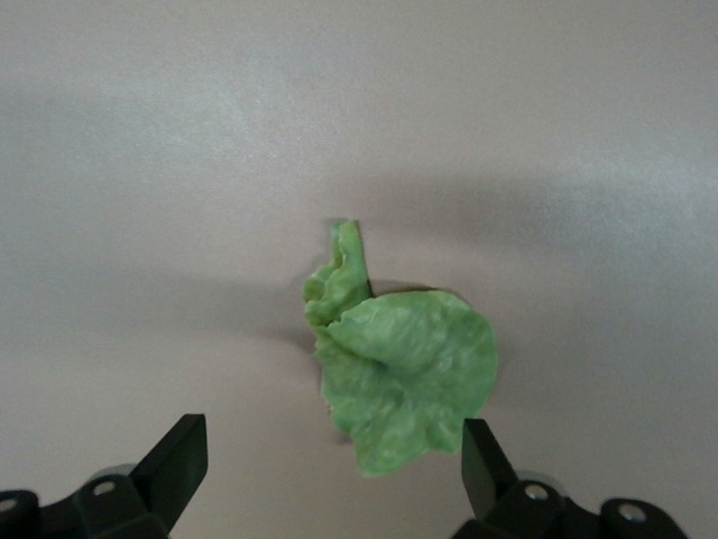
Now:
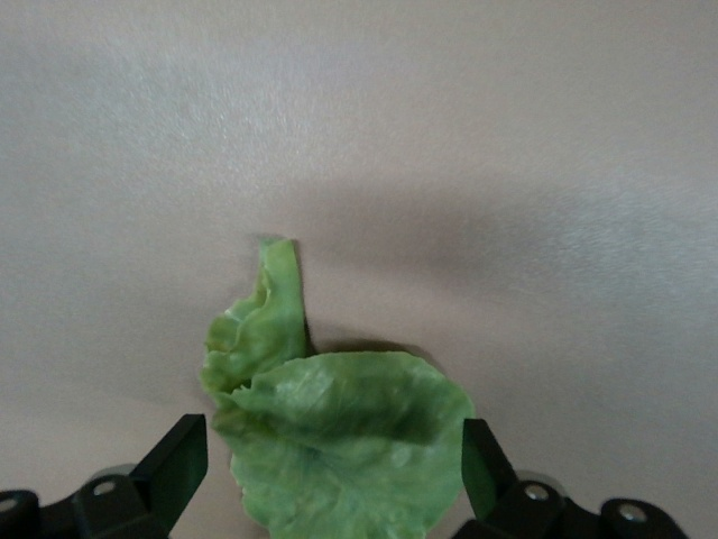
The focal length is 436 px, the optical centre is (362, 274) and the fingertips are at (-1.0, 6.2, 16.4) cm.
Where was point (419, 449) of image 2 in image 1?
[457, 358]
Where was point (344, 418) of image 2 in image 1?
[404, 339]
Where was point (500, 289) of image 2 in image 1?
[505, 241]
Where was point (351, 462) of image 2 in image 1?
[411, 370]
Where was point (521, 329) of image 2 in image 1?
[523, 269]
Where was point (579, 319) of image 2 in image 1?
[564, 257]
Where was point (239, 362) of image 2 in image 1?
[328, 306]
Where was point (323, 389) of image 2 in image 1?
[388, 319]
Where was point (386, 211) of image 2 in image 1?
[419, 194]
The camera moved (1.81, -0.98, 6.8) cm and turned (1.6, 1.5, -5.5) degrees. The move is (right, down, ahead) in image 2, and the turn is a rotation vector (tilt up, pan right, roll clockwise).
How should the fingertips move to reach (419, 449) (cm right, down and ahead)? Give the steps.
Same point in image 1: (457, 358)
Lens distortion: small
Without the rotation = (457, 358) rotated by (-1.6, -1.5, 5.5) degrees = (437, 378)
Disparity in y = 378 - 449 = -71 px
Pixels from centre = 378 - 274 = 104 px
Depth = (focal length * move down - pixels from centre * move ahead) / disparity = (436 * (-0.98) - 104 * 6.8) / (-71) = (-427.28 - 707.2) / (-71) = -1134.48 / (-71) = 16.0 cm
Right of the camera = (x - centre x) * depth / focal length = (419 - 362) * 16.0 / 436 = 2.1 cm
Down from the camera = (y - centre y) * depth / focal length = (449 - 274) * 16.0 / 436 = 6.4 cm
Offset = (right, down, depth) - fingertips = (2.1, 6.4, 16.0) - (-1.0, 6.2, 16.4) = (3.1, 0.2, -0.4) cm
Between the fingers? maybe
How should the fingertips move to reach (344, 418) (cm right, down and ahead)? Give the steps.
Same point in image 1: (404, 339)
Lens distortion: small
Without the rotation = (404, 339) rotated by (-1.6, -1.5, 5.5) degrees = (386, 355)
Disparity in y = 355 - 418 = -63 px
Pixels from centre = 355 - 274 = 81 px
Depth = (focal length * move down - pixels from centre * move ahead) / disparity = (436 * (-0.98) - 81 * 6.8) / (-63) = (-427.28 - 550.8) / (-63) = -978.08 / (-63) = 15.5 cm
Right of the camera = (x - centre x) * depth / focal length = (344 - 362) * 15.5 / 436 = -0.6 cm
Down from the camera = (y - centre y) * depth / focal length = (418 - 274) * 15.5 / 436 = 5.1 cm
Offset = (right, down, depth) - fingertips = (-0.6, 5.1, 15.5) - (-1.0, 6.2, 16.4) = (0.4, -1.1, -0.9) cm
Between the fingers? maybe
